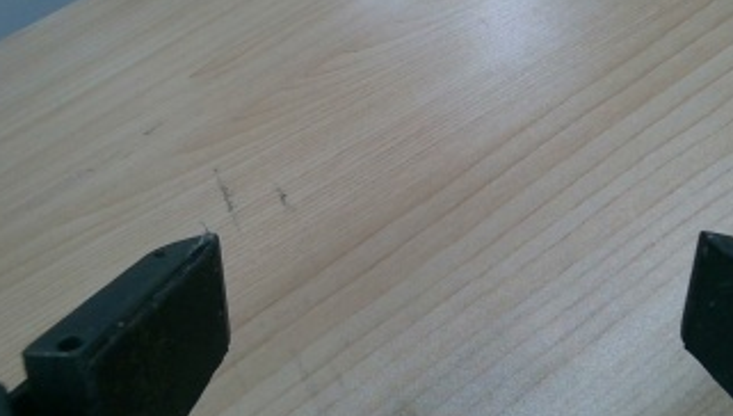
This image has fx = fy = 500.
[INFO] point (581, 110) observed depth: 0.18 metres
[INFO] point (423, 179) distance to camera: 0.18 metres
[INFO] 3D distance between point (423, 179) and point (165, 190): 0.12 metres
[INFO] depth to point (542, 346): 0.13 metres
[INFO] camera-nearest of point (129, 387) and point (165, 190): point (129, 387)
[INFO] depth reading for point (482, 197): 0.17 metres
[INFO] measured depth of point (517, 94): 0.19 metres
